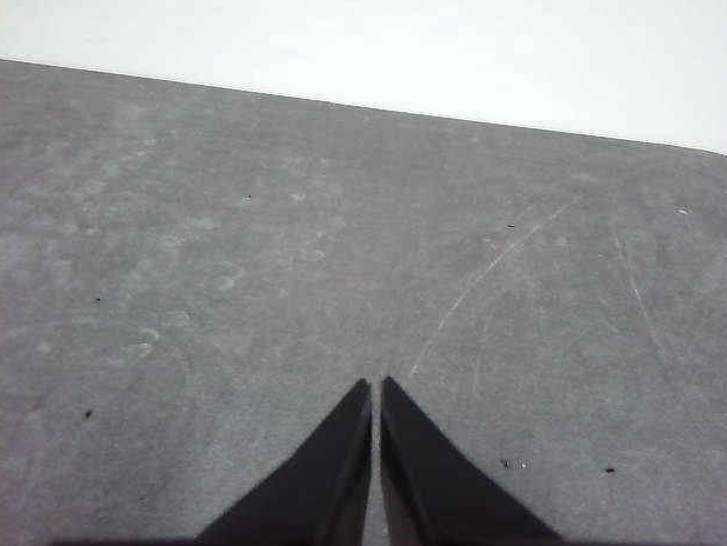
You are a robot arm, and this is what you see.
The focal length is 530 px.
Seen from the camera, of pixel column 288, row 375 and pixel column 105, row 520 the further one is pixel column 288, row 375.
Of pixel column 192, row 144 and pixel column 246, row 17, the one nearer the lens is pixel column 192, row 144.
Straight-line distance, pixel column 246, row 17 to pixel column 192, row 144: 19.2 cm.
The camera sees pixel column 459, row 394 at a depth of 29.2 cm.
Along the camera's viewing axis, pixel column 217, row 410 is 26.3 cm out.
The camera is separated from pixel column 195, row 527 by 21.4 cm.
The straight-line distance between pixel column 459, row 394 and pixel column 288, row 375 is 9.4 cm.
